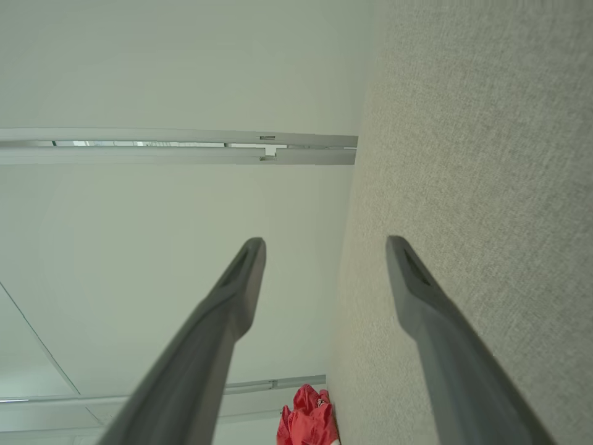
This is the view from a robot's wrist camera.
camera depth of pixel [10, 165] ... 67.5 cm
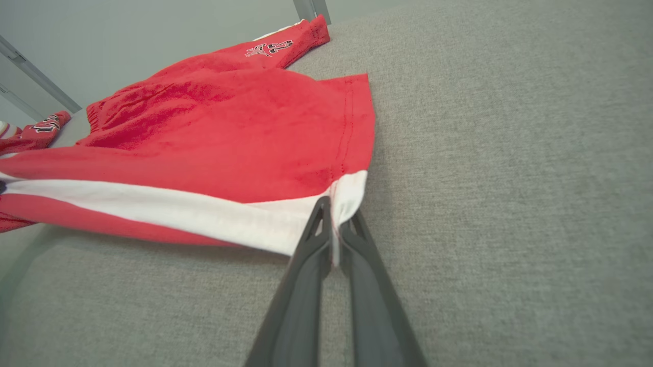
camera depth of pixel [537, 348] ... 8.4 cm
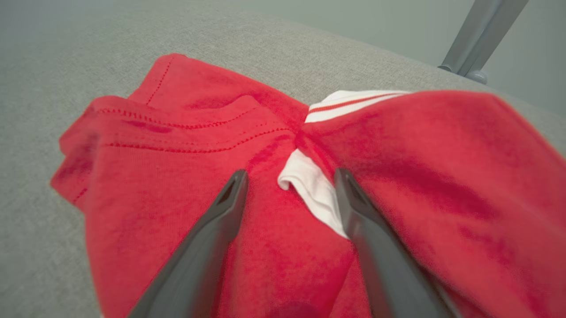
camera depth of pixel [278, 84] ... 15.7 cm
